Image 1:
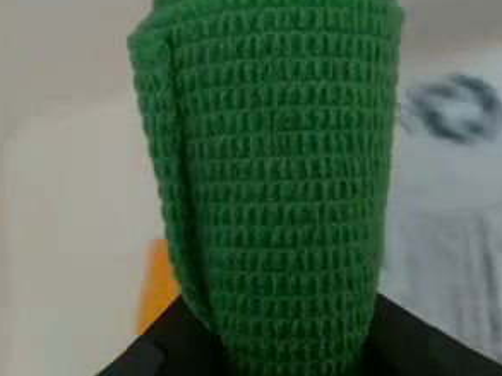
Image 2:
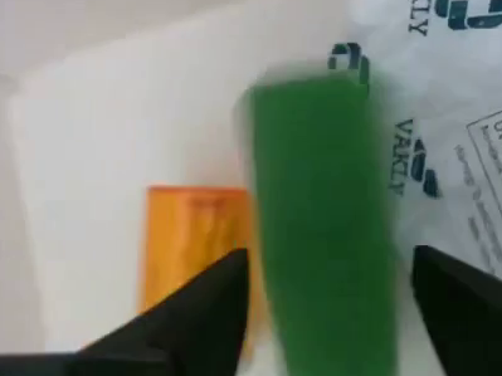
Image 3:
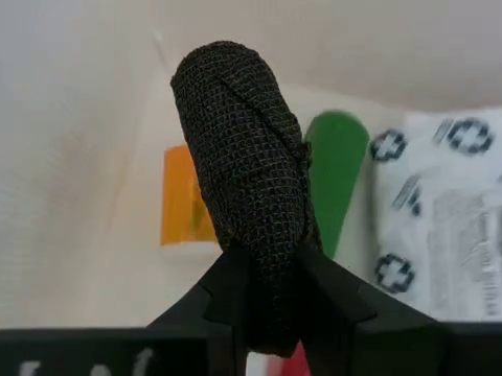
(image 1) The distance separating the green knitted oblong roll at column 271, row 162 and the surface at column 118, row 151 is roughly 7.2 inches.
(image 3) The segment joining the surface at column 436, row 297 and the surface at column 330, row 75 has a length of 5.9 inches.
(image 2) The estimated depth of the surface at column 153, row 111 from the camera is 6.8 inches.
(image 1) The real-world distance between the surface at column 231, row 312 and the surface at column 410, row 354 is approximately 0.9 inches.
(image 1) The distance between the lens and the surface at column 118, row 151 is 9.6 inches.
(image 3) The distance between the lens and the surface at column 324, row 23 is 7.7 inches.
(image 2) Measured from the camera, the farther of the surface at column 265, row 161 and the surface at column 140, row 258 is the surface at column 140, row 258.
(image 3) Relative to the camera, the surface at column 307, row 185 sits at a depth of 4.3 inches.
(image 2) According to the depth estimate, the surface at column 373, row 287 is 4.6 inches from the camera.
